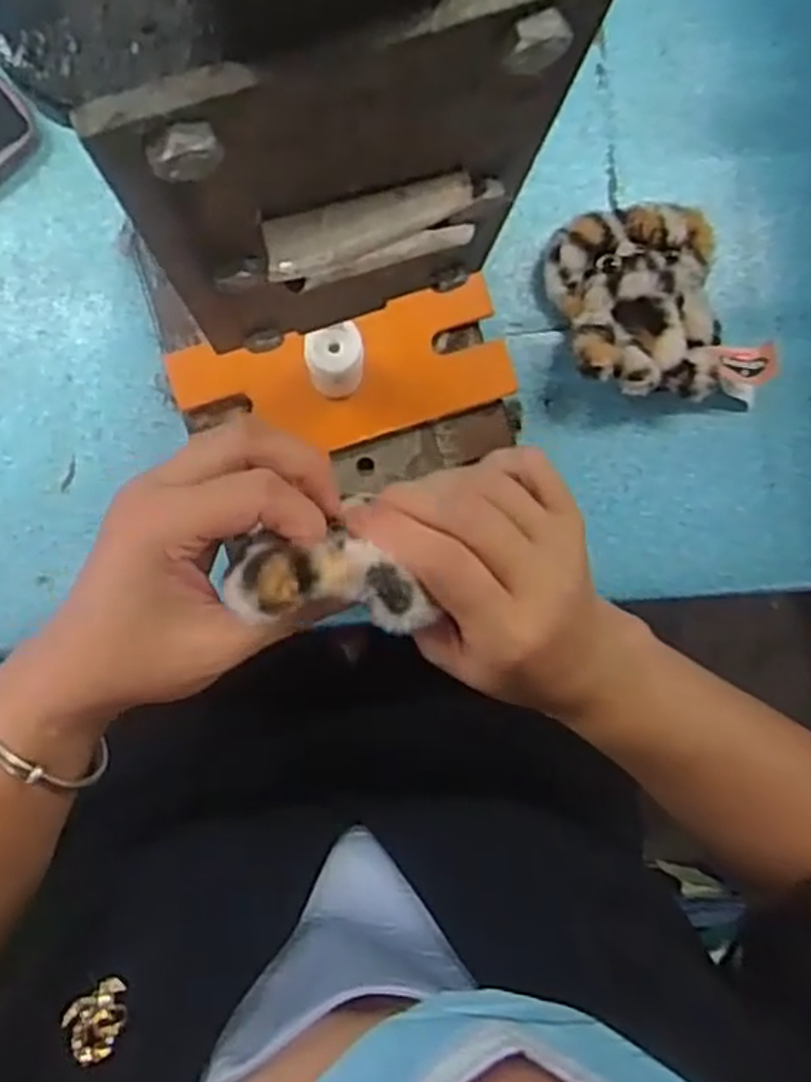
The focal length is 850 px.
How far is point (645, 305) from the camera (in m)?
0.43
